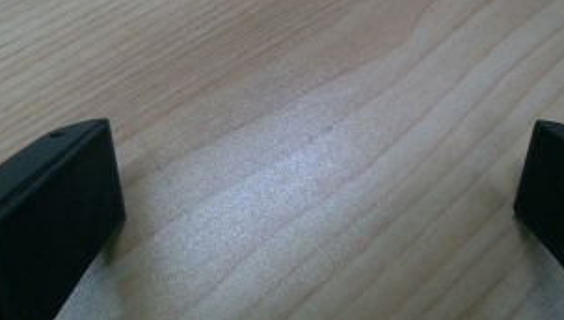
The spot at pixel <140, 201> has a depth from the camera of 98 mm.
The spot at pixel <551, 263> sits 92 mm from the camera.
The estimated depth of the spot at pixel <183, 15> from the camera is 117 mm.
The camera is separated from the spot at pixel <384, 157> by 101 mm.
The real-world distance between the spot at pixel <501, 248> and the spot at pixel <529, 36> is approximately 64 mm.
